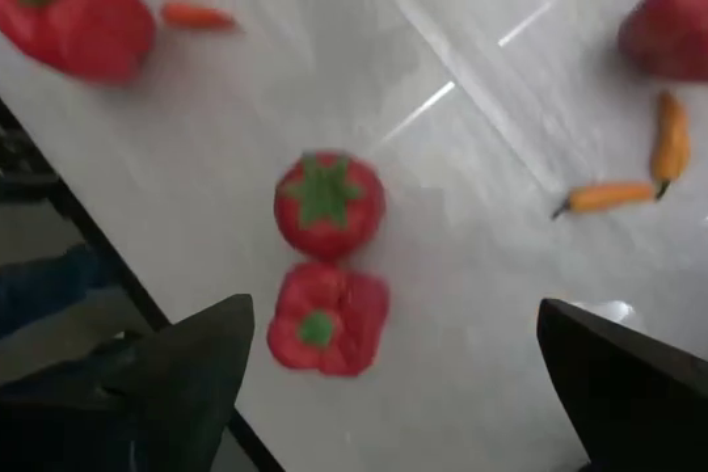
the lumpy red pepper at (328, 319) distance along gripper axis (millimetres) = 108
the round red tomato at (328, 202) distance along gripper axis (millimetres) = 133
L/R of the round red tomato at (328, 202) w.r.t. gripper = left
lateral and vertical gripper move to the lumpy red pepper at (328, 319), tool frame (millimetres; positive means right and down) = -28, 69
